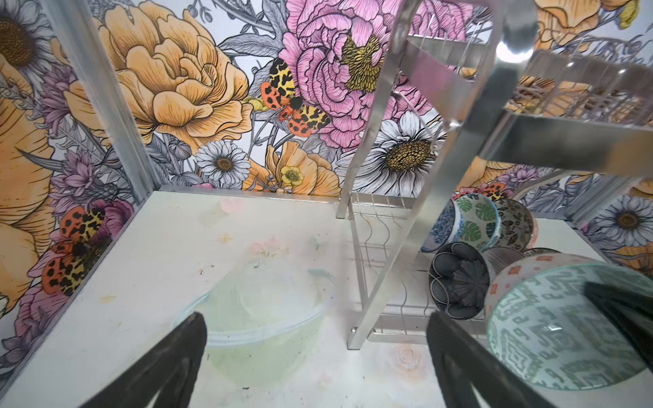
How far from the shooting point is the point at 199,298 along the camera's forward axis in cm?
39.1

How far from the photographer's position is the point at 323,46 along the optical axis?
415mm

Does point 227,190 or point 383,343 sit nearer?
point 383,343

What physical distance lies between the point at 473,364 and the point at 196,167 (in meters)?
0.63

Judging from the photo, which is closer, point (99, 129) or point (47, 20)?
point (47, 20)

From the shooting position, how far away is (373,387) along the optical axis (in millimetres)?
329

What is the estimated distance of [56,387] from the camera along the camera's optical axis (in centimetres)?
29.4

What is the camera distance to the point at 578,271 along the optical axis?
0.626 ft

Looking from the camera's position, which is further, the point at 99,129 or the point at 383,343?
the point at 99,129

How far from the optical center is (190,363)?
8.2 cm

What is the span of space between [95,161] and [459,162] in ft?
1.98

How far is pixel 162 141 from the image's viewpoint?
1.736 ft

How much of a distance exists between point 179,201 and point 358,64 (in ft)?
1.58

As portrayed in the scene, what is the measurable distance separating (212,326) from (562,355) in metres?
0.43

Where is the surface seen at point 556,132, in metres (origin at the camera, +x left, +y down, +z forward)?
(-0.143, -0.036, 0.137)

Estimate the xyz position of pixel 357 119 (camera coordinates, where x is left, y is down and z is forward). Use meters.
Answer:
(-0.085, -0.157, 0.500)

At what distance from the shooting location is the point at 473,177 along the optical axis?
0.61 metres

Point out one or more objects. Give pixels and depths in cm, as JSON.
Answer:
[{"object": "green-patterned bowl", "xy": [565, 328], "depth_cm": 21.7}]
